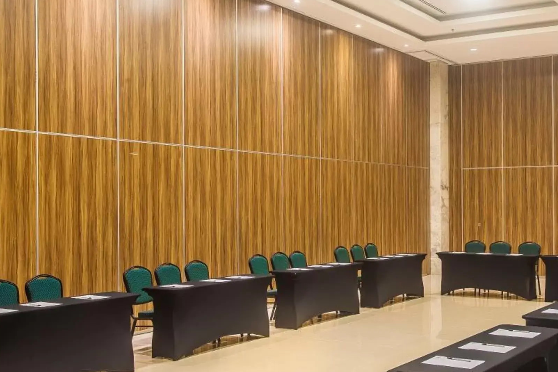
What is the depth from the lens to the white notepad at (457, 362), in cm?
389.6
